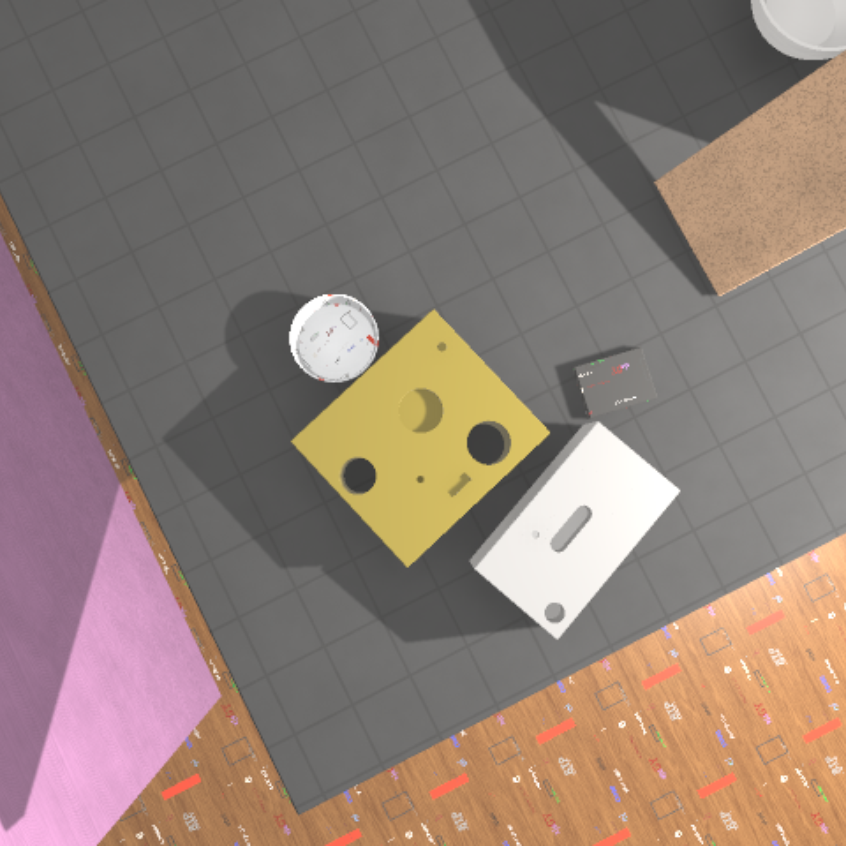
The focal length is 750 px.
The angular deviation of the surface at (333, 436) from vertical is 90°.
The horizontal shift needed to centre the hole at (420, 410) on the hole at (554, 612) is 17.9 cm.
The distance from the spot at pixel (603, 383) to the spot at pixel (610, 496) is 9.8 cm.
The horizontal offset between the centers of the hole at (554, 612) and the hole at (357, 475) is 17.7 cm.
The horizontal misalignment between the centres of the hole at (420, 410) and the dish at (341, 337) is 9.0 cm.
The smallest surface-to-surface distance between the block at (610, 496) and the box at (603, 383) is 0.6 cm.
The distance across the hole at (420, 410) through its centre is 3.4 cm.
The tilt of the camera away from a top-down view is 4°.
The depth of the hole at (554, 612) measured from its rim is 1.7 cm.
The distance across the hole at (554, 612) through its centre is 1.5 cm.
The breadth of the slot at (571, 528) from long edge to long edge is 1.2 cm.
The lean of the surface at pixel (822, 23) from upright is 87°.
